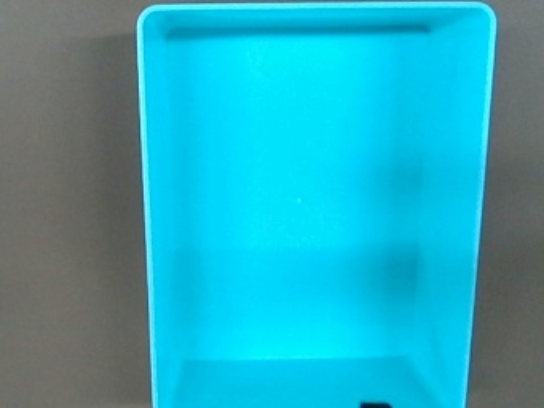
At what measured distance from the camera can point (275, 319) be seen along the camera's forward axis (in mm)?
531

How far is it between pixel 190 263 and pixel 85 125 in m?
0.141

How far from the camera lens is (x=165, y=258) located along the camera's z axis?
45.7 centimetres

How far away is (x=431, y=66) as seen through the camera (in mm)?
475

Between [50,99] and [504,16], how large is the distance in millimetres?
359

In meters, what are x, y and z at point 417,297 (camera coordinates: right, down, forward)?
(0.119, 0.077, 0.523)

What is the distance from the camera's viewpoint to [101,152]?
484 millimetres

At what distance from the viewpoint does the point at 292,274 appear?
1.721 feet

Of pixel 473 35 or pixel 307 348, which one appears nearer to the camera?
pixel 473 35

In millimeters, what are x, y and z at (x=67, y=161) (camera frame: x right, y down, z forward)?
(-164, -34, 483)

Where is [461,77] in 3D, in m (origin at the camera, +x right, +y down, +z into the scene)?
(0.128, -0.086, 0.427)

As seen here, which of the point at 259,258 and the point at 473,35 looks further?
the point at 259,258

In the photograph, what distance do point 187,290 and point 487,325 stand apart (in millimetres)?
259

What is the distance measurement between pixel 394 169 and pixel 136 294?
9.31 inches

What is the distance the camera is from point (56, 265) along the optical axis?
0.502 m

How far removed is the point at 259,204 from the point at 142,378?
0.184 metres

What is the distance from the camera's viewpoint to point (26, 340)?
1.687ft

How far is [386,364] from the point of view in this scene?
1.736ft

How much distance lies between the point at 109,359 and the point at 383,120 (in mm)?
305

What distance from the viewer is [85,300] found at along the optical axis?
51.1 centimetres
